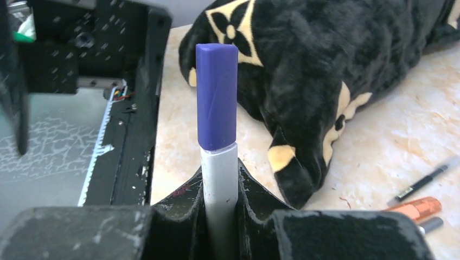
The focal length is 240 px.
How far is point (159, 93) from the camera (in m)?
0.577
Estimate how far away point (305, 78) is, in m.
0.319
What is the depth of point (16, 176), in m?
0.484
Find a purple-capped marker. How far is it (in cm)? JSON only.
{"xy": [216, 55], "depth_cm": 6.2}
